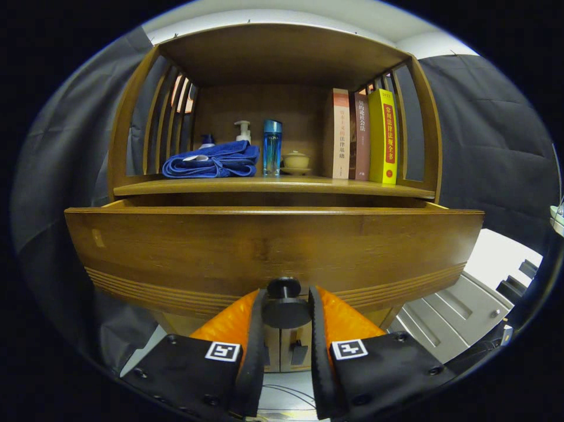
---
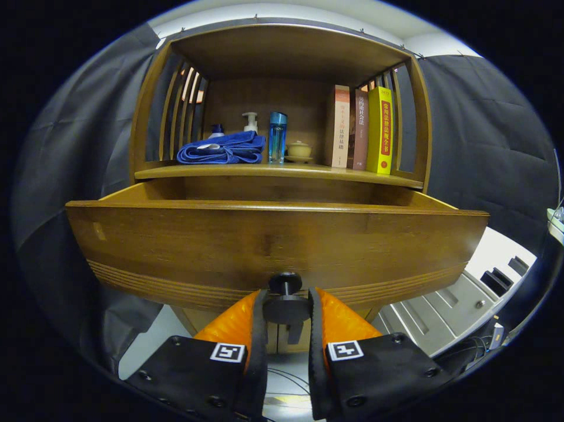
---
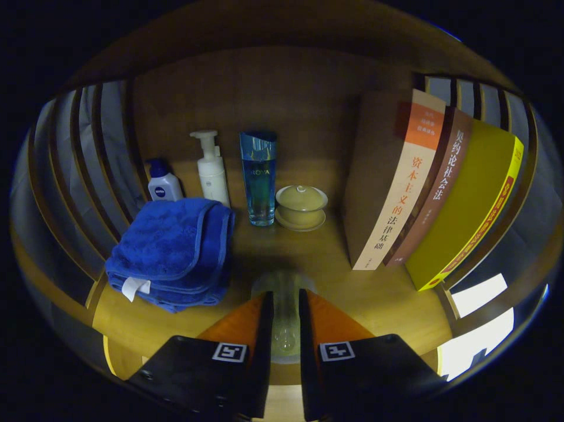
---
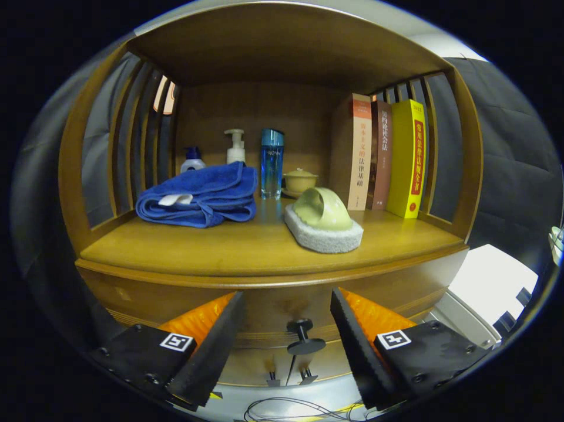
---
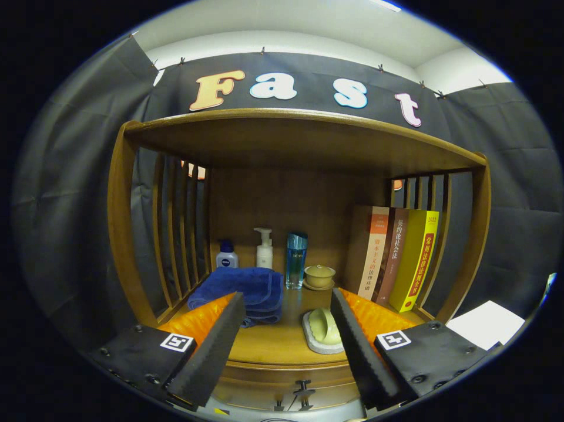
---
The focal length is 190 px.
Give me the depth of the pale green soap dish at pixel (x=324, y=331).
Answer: The estimated depth of the pale green soap dish at pixel (x=324, y=331) from the camera is 9.9 inches.
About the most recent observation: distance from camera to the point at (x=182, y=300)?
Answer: The image puts the point at (x=182, y=300) at a depth of 13.4 inches.
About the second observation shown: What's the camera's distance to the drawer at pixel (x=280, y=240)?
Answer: The drawer at pixel (x=280, y=240) sits 5.4 inches from the camera.
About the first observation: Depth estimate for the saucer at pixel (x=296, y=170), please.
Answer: The saucer at pixel (x=296, y=170) lies at roughly 19.9 inches from the camera.
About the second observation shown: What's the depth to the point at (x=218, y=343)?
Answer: The point at (x=218, y=343) appears at a camera distance of 2.4 inches.
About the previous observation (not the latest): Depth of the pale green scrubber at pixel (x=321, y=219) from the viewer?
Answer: The pale green scrubber at pixel (x=321, y=219) has a depth from the camera of 7.5 inches.
